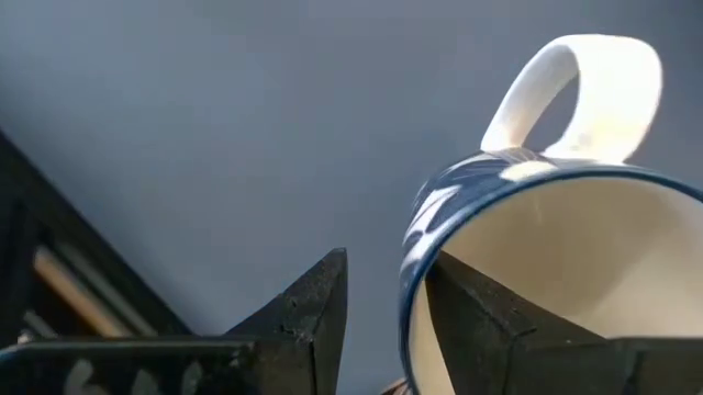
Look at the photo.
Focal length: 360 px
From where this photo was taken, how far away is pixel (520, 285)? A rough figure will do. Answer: About 13 cm.
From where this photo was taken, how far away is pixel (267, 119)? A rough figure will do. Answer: About 19 cm.
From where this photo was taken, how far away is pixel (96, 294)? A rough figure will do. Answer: About 19 cm.
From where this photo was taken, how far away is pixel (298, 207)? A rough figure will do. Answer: About 20 cm.
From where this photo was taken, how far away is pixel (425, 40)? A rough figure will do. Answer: About 17 cm.
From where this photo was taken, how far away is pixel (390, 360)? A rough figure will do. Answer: About 22 cm.
